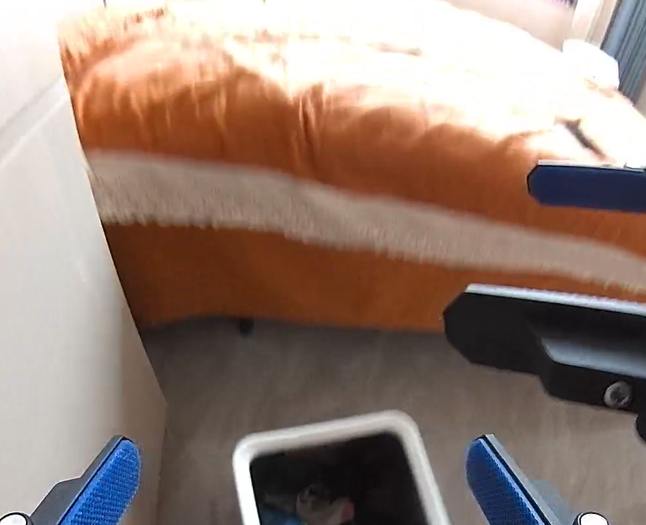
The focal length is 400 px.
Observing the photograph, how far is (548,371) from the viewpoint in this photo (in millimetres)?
64

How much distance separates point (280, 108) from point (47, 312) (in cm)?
33.6

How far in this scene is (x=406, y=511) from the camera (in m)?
0.404

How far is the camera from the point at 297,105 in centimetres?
45.3

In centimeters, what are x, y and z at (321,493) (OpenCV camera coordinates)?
(0.1, 34.5, 53.1)

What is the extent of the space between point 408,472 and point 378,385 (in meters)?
0.382

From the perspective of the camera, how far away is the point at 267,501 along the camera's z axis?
0.509m

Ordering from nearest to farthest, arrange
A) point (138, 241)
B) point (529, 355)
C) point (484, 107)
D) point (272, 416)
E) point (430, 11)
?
point (529, 355) < point (138, 241) < point (484, 107) < point (272, 416) < point (430, 11)

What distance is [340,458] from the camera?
0.484 m

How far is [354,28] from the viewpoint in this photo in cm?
80.3

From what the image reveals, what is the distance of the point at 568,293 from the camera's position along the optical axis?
62.5 centimetres

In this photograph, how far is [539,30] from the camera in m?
1.888

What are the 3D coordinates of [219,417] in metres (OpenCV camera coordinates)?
(-0.191, 0.282, 0.680)

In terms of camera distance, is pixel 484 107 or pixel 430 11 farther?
pixel 430 11

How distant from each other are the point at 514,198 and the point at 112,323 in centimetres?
51.5

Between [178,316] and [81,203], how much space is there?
0.412 m

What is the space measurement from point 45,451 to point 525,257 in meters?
0.635

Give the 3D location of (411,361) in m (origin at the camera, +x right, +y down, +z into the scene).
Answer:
(0.194, 0.209, 0.834)

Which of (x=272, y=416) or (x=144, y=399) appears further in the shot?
(x=272, y=416)

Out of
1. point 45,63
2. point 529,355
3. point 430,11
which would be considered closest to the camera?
point 529,355

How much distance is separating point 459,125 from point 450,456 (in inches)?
23.46

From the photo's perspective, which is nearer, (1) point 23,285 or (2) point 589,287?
(1) point 23,285

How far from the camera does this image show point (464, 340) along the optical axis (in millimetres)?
79
